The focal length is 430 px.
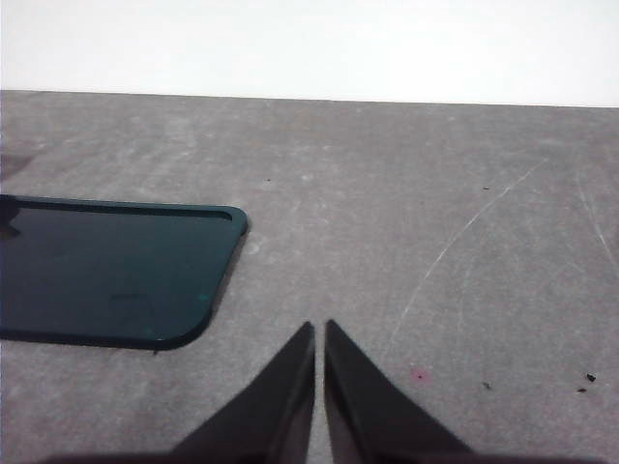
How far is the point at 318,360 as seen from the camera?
0.265 m

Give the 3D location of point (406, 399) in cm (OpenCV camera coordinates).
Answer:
(1.7, 3.1, 8.1)

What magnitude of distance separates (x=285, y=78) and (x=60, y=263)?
1.491 ft

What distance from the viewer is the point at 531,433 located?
0.744 ft

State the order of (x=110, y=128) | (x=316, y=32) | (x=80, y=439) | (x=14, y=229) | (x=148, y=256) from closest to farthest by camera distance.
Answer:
(x=80, y=439) → (x=148, y=256) → (x=14, y=229) → (x=110, y=128) → (x=316, y=32)

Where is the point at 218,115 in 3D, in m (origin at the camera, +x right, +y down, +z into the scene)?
(-0.145, -0.169, 0.641)

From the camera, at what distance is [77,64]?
0.692m

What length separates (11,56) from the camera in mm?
693

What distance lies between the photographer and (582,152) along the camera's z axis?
0.539 metres

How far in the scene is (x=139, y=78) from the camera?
0.696 meters

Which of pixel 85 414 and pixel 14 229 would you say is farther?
pixel 14 229

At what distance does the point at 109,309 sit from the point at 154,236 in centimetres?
9.0

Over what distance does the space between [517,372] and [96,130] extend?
0.568 m

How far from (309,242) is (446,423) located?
0.183m

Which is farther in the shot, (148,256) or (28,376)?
(148,256)

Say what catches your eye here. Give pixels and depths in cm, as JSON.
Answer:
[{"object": "tray", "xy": [105, 272], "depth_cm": 32.9}]

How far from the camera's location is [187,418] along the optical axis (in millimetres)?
233

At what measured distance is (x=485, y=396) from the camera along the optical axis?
246 millimetres
